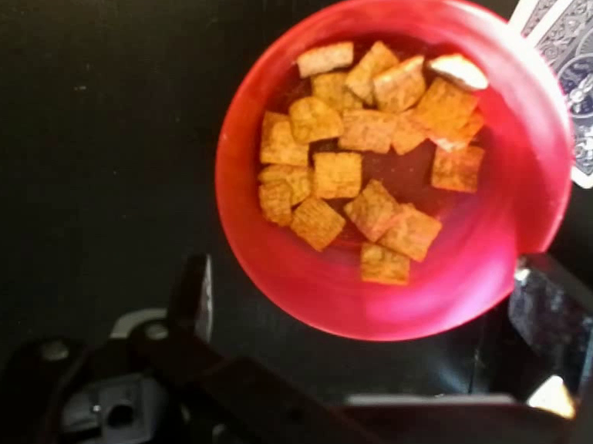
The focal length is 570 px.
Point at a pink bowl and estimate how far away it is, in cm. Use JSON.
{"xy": [500, 220], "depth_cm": 21.5}
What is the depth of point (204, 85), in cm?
22.8
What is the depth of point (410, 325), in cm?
21.2
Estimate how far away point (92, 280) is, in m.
0.256
